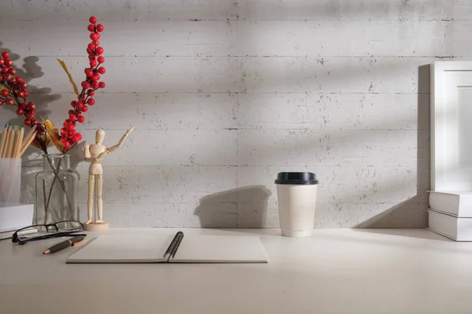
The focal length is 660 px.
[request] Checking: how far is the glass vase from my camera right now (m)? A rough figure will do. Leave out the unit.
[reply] 1.3
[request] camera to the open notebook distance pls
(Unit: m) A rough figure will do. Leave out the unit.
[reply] 1.1
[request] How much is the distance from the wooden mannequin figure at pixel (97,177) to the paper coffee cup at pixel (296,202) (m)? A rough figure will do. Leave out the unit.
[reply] 0.4
